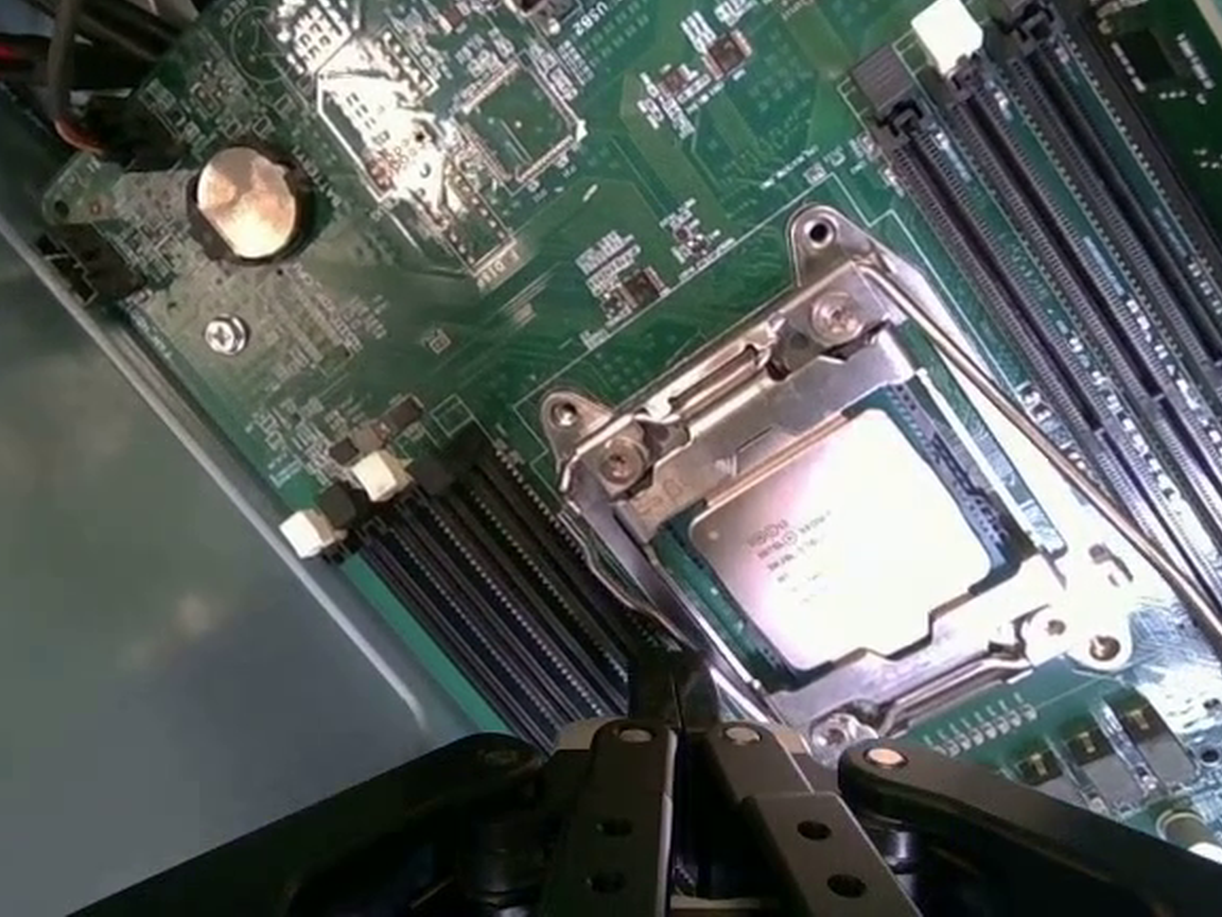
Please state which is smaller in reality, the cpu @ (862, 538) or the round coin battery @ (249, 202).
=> The round coin battery.
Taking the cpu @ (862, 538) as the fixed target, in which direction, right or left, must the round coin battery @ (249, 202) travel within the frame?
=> Right.
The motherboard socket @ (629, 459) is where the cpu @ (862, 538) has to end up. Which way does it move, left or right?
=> Left.
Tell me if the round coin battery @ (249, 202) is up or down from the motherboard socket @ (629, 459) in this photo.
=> Up.
